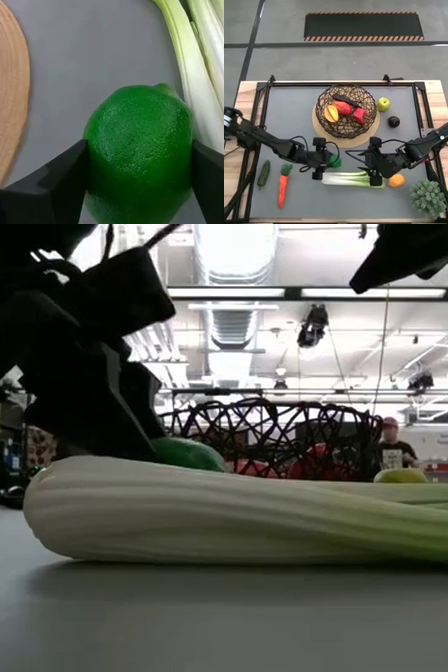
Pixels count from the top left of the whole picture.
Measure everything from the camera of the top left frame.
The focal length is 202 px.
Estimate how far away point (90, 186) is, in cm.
9.8
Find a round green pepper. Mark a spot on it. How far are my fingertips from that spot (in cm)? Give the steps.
Where the fingertips would meet: at (138, 149), depth ≈ 11.0 cm
Round green pepper: at (139, 149), depth ≈ 9.0 cm
Forward = object depth − fingertip depth = 9.0 − 11.0 = -2.0 cm
Right of the fingertips ≈ -0.1 cm
Down from the fingertips ≈ -0.3 cm
Straight-line distance = √(forward² + right² + down²) = √((-2.0)² + (-0.1)² + (-0.3)²) = 2.0 cm
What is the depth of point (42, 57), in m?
0.19
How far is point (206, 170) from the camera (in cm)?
8.3
